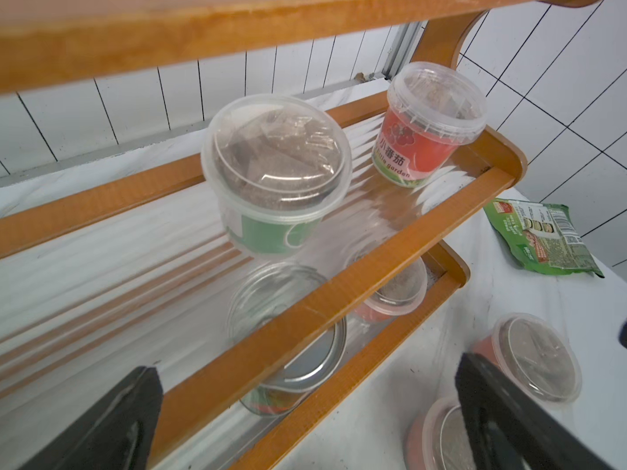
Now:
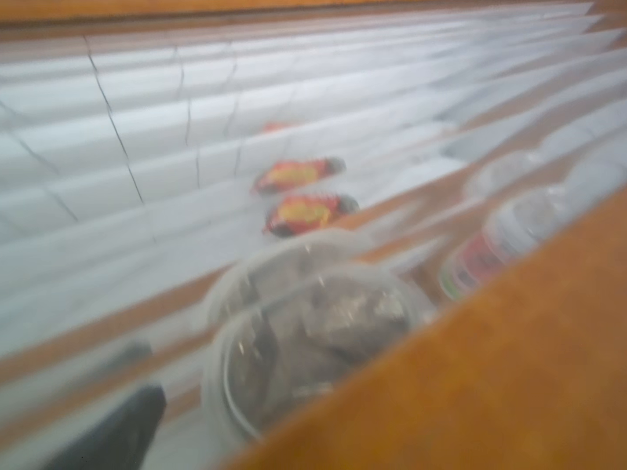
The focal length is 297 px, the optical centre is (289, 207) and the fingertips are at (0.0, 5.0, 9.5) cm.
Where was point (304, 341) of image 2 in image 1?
[266, 142]
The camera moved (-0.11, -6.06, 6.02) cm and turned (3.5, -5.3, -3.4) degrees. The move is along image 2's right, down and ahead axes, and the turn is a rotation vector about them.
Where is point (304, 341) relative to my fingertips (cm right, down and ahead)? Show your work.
In image 1: (266, 142)
Lens distortion: small, but non-square pixels can throw off triangulation
Depth by eye ≈ 9.7 cm
Right of the camera ≈ 0.5 cm
Down from the camera ≈ 4.1 cm
Offset = (right, down, depth) − fingertips = (0.5, 4.1, 9.7) − (0.0, 5.0, 9.5) = (0.5, -0.9, 0.2) cm
If I closed now, would that point be between the fingertips? maybe
